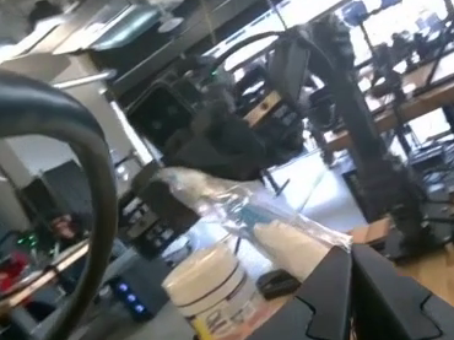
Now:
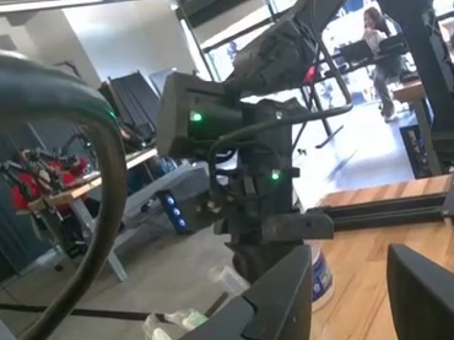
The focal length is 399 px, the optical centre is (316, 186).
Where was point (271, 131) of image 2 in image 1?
moved
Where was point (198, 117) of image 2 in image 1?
moved
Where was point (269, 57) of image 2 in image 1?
moved
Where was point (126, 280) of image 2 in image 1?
out of view
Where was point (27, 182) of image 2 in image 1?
out of view
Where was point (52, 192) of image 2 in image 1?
out of view
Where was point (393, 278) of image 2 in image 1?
on the gripper
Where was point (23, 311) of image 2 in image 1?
out of view
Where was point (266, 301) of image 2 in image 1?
on the gripper
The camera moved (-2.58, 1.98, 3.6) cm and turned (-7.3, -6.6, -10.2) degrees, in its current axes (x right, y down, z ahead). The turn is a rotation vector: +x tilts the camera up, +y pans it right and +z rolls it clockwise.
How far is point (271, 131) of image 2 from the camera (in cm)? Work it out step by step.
Match in image 1: it moved, so can't triangulate
Depth ≈ 38.8 cm
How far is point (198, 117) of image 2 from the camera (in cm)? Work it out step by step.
Match in image 1: it moved, so can't triangulate
Depth ≈ 34.9 cm
